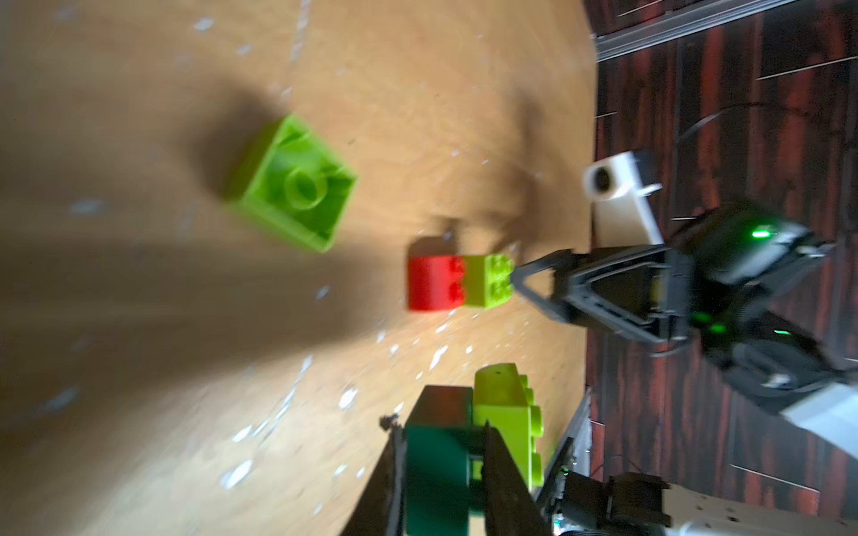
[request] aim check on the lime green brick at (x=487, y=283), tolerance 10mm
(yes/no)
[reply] No
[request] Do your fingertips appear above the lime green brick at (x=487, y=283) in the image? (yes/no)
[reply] No
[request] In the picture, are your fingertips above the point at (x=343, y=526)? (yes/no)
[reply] Yes
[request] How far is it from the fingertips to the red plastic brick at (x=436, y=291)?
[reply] ~94mm
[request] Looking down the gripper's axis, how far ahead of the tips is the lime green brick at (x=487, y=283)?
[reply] ~103mm
